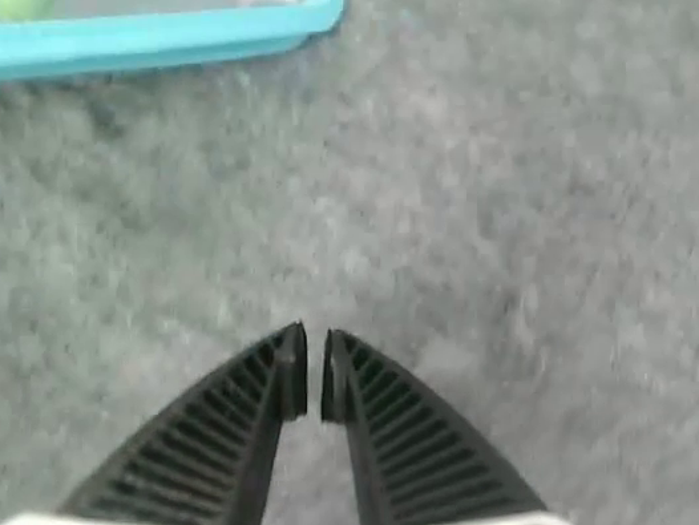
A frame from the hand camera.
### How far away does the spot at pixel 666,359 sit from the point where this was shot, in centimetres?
Roughly 26.5 cm from the viewpoint.

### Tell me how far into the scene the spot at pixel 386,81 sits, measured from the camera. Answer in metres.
Close to 0.230 m.

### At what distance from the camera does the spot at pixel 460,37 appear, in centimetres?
Roughly 23.9 cm.

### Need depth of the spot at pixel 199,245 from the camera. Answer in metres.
Its depth is about 0.211 m.

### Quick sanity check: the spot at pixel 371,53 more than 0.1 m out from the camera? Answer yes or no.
yes

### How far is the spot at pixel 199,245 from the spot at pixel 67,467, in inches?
It's about 3.3 in.

